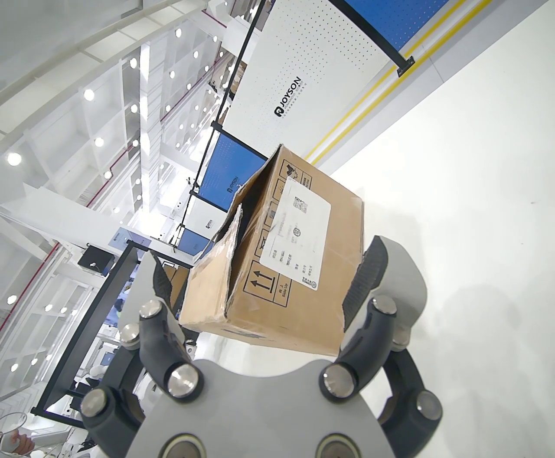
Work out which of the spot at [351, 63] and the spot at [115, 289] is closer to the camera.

spot at [115, 289]

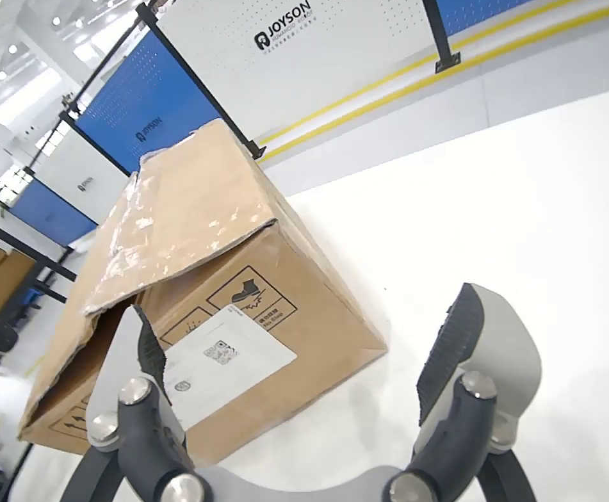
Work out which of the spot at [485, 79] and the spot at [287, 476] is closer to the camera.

spot at [287, 476]

